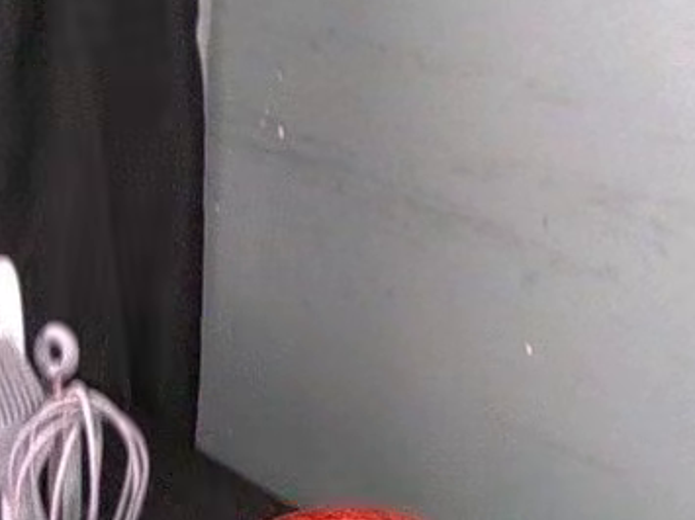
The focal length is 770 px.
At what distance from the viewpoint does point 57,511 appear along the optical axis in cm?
27.1

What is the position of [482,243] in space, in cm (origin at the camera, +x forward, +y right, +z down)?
(74.9, 12.8, -1.5)

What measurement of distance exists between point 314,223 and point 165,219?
0.595 feet

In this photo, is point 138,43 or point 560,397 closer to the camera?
point 560,397

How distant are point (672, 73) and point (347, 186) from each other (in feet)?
1.075

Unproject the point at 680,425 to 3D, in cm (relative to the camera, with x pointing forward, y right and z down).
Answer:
(68.8, 29.0, 14.5)

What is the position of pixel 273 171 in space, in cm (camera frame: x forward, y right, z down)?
(86.7, -8.4, -9.9)

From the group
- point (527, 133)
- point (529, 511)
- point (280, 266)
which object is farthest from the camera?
point (280, 266)

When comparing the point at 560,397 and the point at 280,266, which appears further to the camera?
the point at 280,266

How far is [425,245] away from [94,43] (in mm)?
407

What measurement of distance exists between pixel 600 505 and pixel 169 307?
0.529 meters

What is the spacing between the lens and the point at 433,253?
0.780 metres

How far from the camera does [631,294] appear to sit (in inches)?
26.84

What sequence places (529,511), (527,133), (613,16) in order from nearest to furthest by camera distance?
(613,16), (527,133), (529,511)

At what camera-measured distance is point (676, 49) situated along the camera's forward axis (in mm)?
614

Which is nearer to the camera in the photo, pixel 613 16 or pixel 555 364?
pixel 613 16

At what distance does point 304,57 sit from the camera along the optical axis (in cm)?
80.5

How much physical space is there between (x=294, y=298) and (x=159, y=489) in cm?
35.1

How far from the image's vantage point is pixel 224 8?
0.845m

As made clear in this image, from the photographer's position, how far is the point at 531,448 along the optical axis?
0.778m

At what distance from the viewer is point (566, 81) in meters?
0.666

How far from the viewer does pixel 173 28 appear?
0.829m

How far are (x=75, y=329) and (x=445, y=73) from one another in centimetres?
53.9
